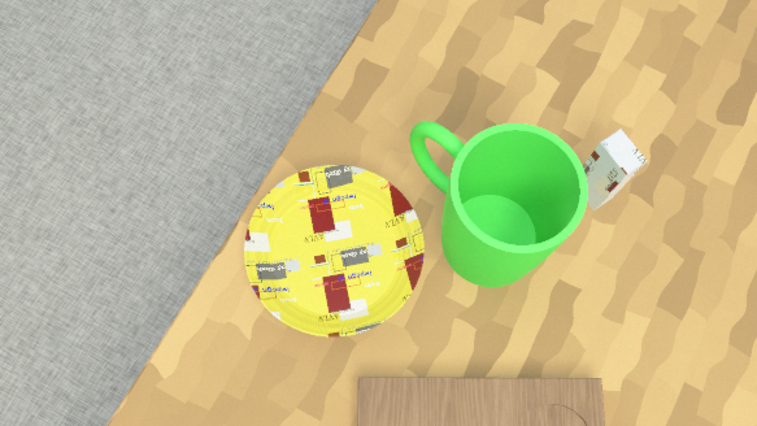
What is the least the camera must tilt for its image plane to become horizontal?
19 degrees
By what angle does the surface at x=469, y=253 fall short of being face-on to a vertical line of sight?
88 degrees
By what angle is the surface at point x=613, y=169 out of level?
89 degrees
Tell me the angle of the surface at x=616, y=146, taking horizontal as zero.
1 degree
